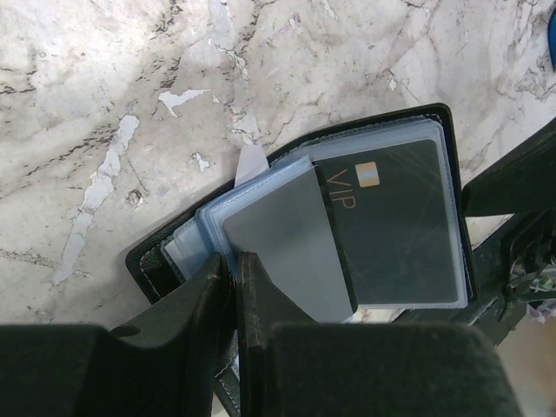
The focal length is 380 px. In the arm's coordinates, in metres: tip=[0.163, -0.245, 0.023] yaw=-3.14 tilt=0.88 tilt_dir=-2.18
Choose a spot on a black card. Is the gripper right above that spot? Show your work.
Black card: pixel (382, 182)
Going straight down, the gripper lands at: (212, 251)
Gap right in the picture ≈ 0.058 m
Gap up in the picture ≈ 0.030 m
Picture right, in the arm's axes = (cos(yaw), sin(yaw)) = (cos(-3.14), sin(-3.14)) = (-1.000, -0.002)
Picture up, in the arm's axes = (-sin(yaw), cos(yaw)) = (0.002, -1.000)
Move = gap right × picture right + gap up × picture up = 0.058 × (-1.000, -0.002) + 0.030 × (0.002, -1.000) = (-0.058, -0.030) m
New position = tip + move = (0.163, -0.245) + (-0.058, -0.030) = (0.105, -0.275) m
Distance to move = √((-0.058)² + (-0.030)²) = 0.065 m
Lined up (within 0.02 m)? 0.065 ≥ 0.02, so no
